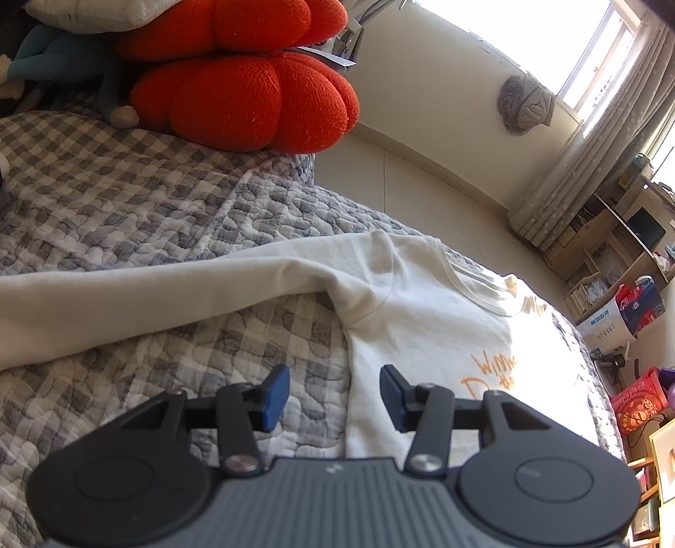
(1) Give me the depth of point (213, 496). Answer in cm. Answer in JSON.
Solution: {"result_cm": 4.9}
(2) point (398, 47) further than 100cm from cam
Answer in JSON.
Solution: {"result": true}
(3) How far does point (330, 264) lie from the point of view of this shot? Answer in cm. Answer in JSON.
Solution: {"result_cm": 27.3}
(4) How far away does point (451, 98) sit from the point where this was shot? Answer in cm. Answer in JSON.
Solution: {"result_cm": 172.8}
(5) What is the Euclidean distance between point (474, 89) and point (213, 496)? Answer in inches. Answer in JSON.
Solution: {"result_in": 93.4}
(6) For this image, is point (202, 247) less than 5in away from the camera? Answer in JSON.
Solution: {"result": false}
